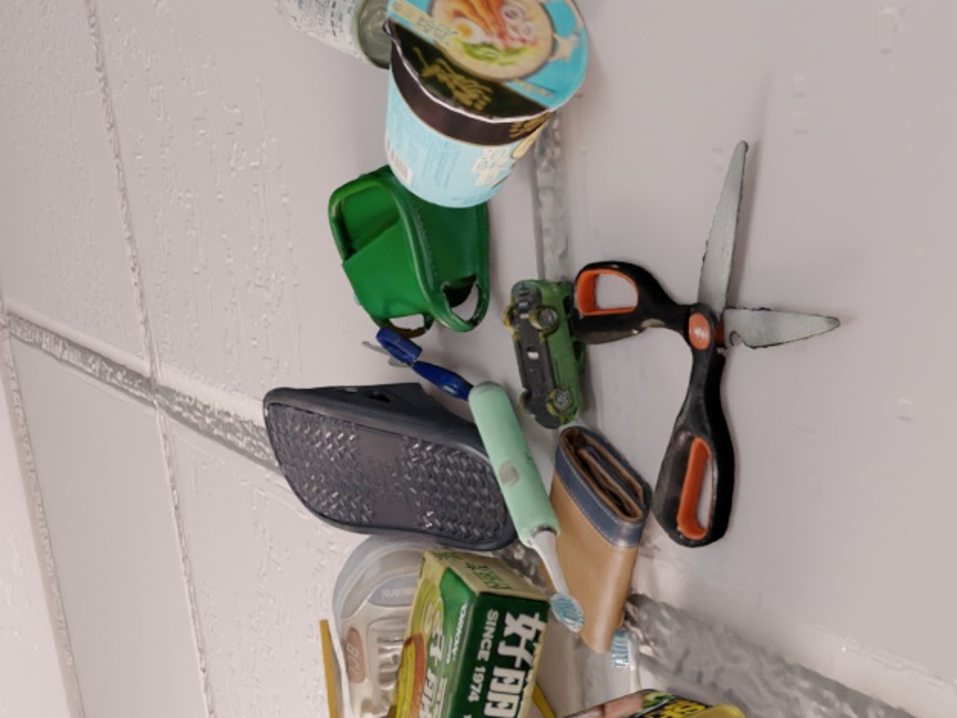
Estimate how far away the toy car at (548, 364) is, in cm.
84.5
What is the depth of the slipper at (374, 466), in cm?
102.9
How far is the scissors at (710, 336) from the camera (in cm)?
73.5
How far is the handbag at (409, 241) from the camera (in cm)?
94.8
